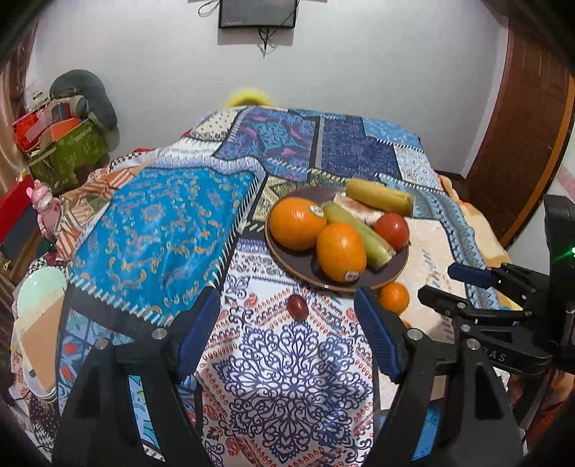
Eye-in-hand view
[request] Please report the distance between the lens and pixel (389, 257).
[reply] Roughly 22.7 centimetres.
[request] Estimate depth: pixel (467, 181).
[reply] Estimated at 165.2 centimetres.
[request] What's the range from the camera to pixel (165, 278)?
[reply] It's about 21.1 centimetres away.
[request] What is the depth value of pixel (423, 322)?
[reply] 20.7 centimetres, roughly.
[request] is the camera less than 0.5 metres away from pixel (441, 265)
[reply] yes
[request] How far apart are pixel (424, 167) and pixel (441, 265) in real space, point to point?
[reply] Roughly 32.9 centimetres in a straight line.
